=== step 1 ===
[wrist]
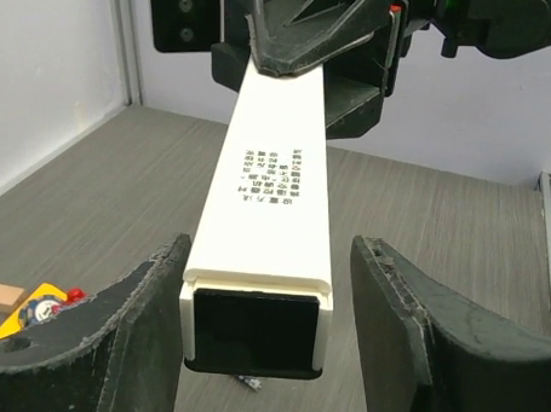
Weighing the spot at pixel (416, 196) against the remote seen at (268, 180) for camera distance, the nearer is the remote seen at (268, 180).
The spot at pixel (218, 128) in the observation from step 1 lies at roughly 892 millimeters from the camera.
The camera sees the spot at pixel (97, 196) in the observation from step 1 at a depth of 724 millimeters.
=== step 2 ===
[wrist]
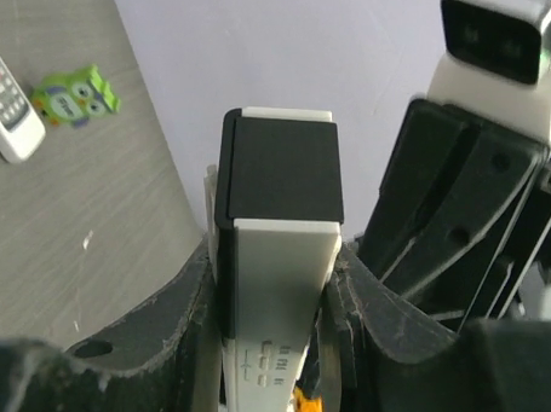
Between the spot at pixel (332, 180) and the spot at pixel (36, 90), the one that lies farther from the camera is the spot at pixel (36, 90).
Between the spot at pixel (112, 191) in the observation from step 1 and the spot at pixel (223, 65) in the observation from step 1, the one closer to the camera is the spot at pixel (223, 65) in the observation from step 1.
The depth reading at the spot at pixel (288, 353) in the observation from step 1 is 106 millimeters.
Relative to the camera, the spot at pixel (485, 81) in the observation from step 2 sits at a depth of 208 millimeters.
